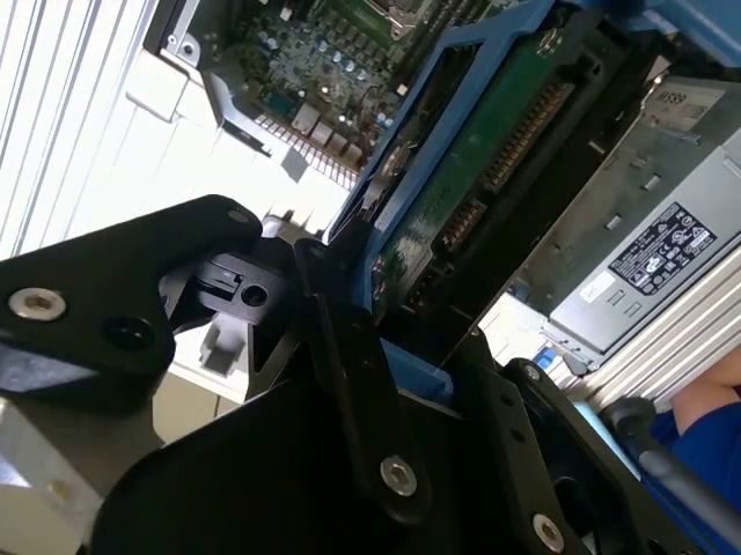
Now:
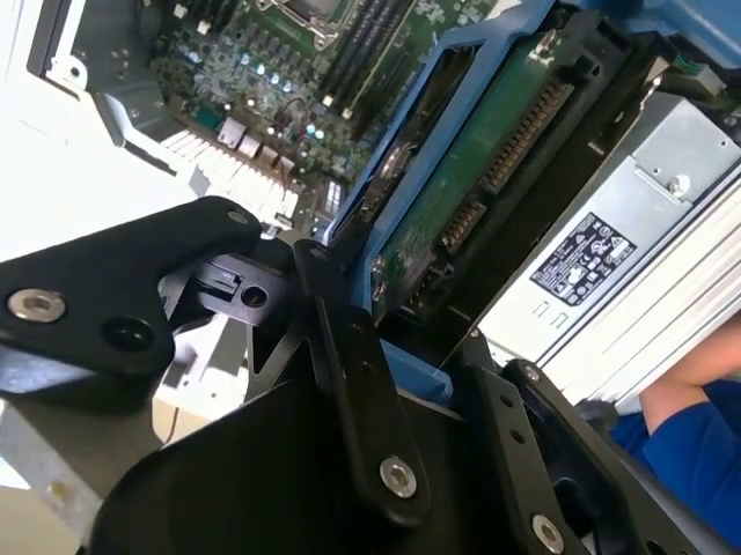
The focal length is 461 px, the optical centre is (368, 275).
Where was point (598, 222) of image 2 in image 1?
[681, 212]
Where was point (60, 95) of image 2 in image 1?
[172, 73]
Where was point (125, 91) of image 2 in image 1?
[222, 72]
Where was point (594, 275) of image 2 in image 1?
[672, 265]
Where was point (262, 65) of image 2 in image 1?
[338, 53]
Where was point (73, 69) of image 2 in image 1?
[187, 47]
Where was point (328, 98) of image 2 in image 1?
[402, 87]
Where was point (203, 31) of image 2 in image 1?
[285, 18]
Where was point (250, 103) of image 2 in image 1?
[324, 90]
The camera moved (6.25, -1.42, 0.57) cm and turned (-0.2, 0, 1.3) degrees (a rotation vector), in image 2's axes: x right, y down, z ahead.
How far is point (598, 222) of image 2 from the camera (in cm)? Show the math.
Match in image 1: (681, 212)
Lens distortion: small
With the camera's turn undone = (681, 212) rotated by (0.2, 0, -1.3) degrees = (680, 203)
Disparity in x = 680 − 598 = 82 px
Pixels from centre = 680 − 368 = 312 px
Depth = (focal length × move right − pixels from centre × move ahead) ÷ disparity = (461 × 6.25 − 312 × 0.57) ÷ 82 = (2881.25 − 177.84) ÷ 82 = 2703.41 ÷ 82 = 33.0 cm
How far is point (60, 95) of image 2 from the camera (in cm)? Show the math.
Match in image 1: (172, 73)
Lens distortion: small
With the camera's turn undone = (172, 73) rotated by (0.2, 0, -1.3) degrees = (167, 76)
Disparity in x = 167 − 60 = 107 px
Pixels from centre = 167 − 368 = -201 px
Depth = (focal length × move right − pixels from centre × move ahead) ÷ disparity = (461 × 6.25 − (-201) × 0.57) ÷ 107 = (2881.25 − (-114.57)) ÷ 107 = 2995.82 ÷ 107 = 28.0 cm
